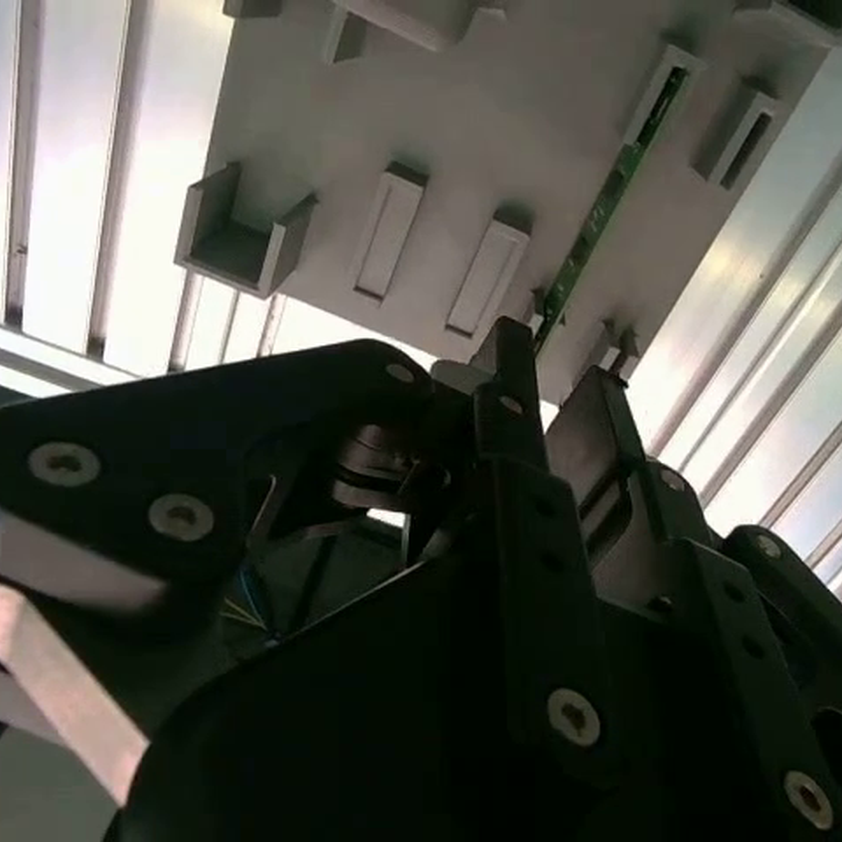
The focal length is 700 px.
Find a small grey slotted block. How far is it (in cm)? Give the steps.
Position in the image: (223, 249)
Edge pixels: (185, 205), (301, 250)
Span in the image = √((301 - 185)² + (250 - 205)²) = 124 px
True span ≈ 4.8 cm
Depth = focal length × true span / span in the image = 700 × 4.8 / 124 = 27.1 cm
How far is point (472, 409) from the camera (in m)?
0.119
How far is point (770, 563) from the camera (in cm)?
11.7
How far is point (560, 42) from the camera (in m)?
0.258
